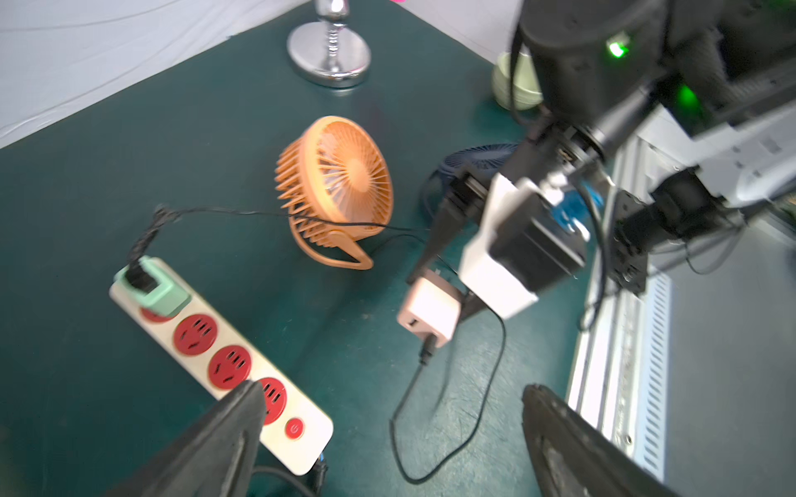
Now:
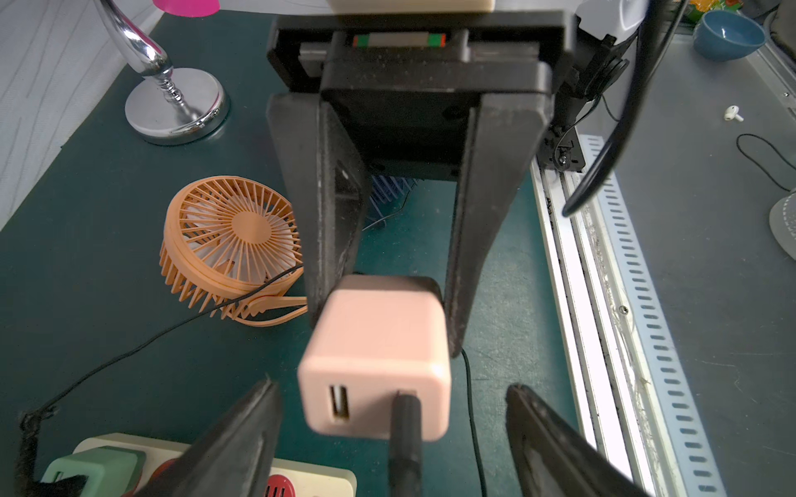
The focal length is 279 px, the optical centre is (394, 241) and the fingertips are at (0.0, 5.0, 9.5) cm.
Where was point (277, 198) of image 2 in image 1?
[381, 166]
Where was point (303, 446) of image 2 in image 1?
[302, 373]
